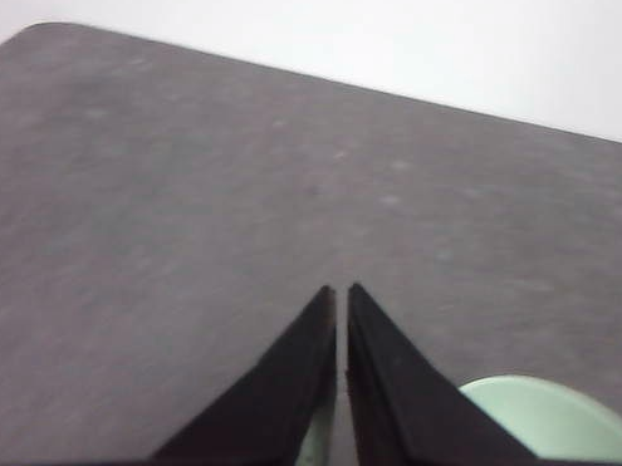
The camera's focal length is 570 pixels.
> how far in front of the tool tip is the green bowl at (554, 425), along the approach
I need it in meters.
0.135 meters
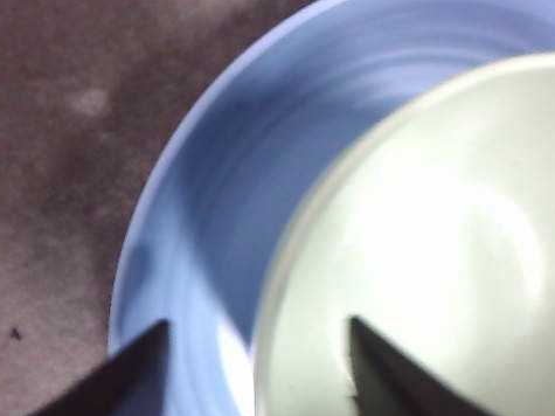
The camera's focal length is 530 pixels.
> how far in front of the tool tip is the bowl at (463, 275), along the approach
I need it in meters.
0.047 meters
